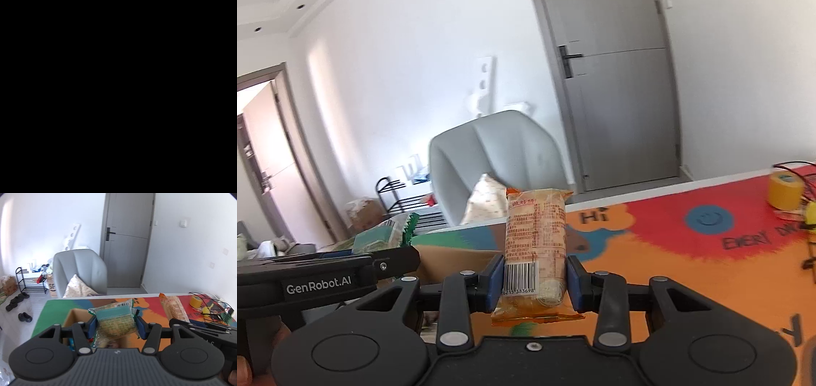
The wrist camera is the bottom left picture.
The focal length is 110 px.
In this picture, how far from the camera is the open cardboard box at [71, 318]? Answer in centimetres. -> 28.4 centimeters.
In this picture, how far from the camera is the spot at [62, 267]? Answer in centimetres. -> 72.1 centimeters.
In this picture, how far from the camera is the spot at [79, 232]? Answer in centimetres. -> 151.8 centimeters.
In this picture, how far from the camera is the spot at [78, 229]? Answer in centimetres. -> 148.0 centimeters.
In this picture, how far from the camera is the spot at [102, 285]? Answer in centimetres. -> 96.4 centimeters.
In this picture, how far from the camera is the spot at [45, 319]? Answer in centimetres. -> 36.1 centimeters.
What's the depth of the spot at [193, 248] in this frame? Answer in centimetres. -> 89.8 centimeters.
